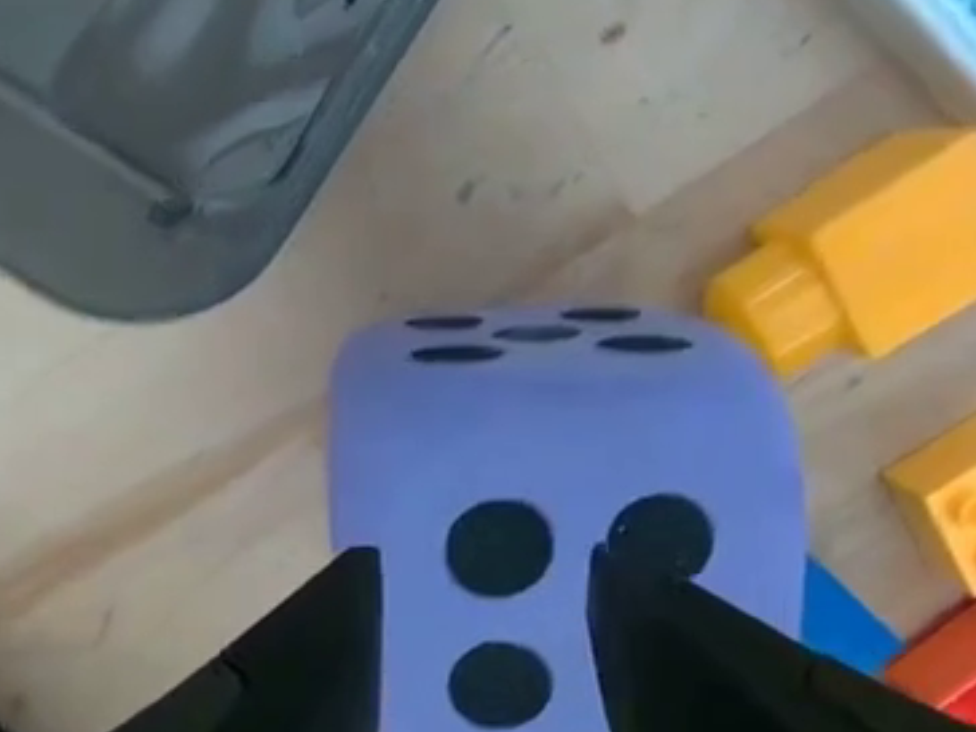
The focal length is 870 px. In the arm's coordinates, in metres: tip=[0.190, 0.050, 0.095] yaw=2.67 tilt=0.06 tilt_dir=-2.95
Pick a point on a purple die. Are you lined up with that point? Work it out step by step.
Purple die: pixel (567, 534)
Spot straight below the gripper: (460, 507)
Gap right in the image ~ 0.016 m
Gap up in the image ~ -0.004 m
Image right, in the arm's axes = (cos(yaw), sin(yaw)) = (cos(2.67), sin(2.67)) = (-0.891, 0.454)
Image up, in the arm's axes = (-sin(yaw), cos(yaw)) = (-0.454, -0.891)
Move = gap right * image right + gap up * image up = 0.016 * (-0.891, 0.454) + (-0.004) * (-0.454, -0.891) = (-0.012, 0.011) m
Target = tip + move = (0.190, 0.050) + (-0.012, 0.011) = (0.178, 0.061) m
Length of the move = sqrt((-0.012)**2 + 0.011**2) = 0.016 m
Lined up (within 0.02 m)? 0.016 < 0.02, so yes
